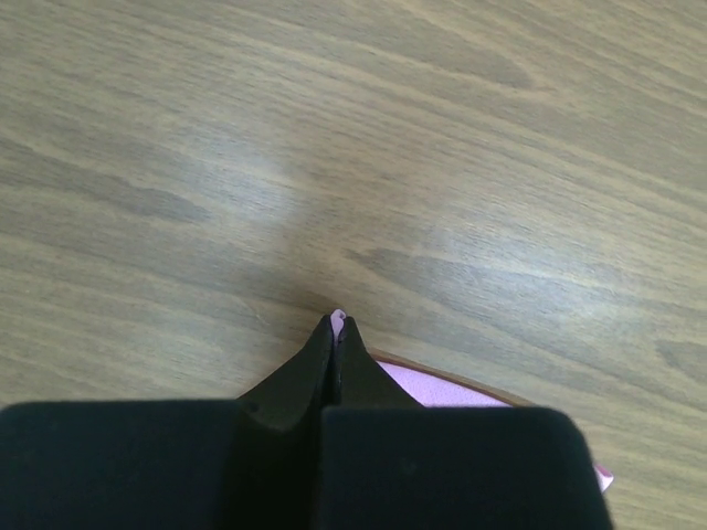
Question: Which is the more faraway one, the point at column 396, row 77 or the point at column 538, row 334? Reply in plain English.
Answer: Probably the point at column 538, row 334.

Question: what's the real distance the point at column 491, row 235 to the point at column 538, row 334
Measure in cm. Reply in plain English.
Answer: It comes to 4.2 centimeters.

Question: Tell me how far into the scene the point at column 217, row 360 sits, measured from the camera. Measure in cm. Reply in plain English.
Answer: I'd say 15.2 centimeters.

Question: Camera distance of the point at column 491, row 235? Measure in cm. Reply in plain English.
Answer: The depth is 14.9 centimeters.

